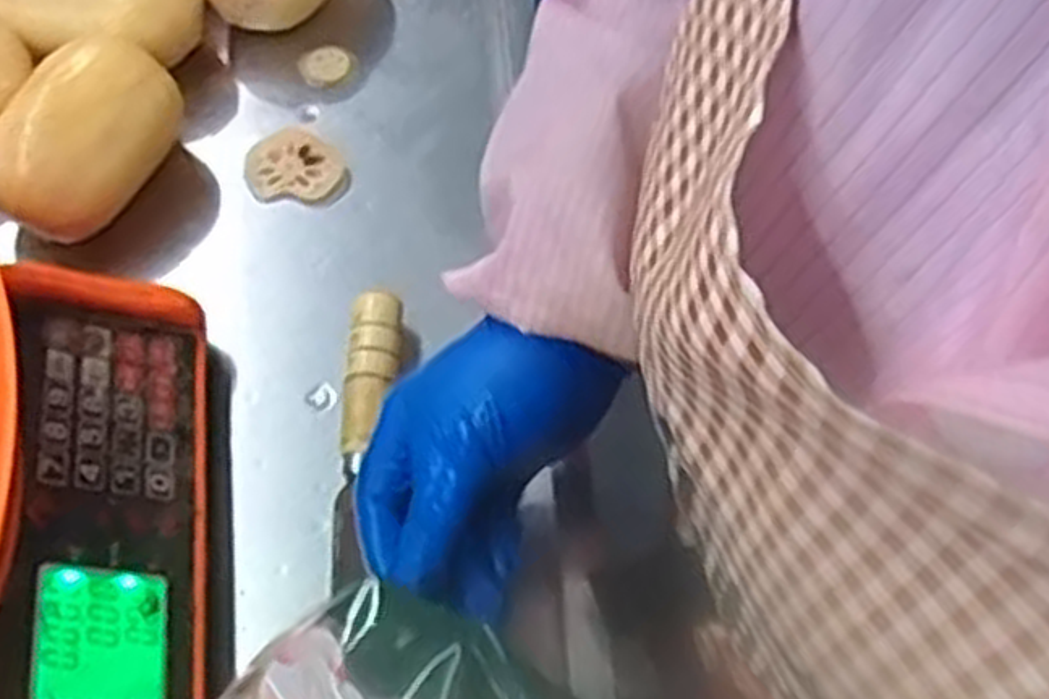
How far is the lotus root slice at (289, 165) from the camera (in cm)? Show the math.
Edges: (244, 168), (348, 168)
True span ≈ 5.9 cm
Span in the image = 348 - 244 = 104 px
Focal length ≈ 1170 px
Depth = focal length * true span / span in the image = 1170 * 5.9 / 104 = 66.4 cm
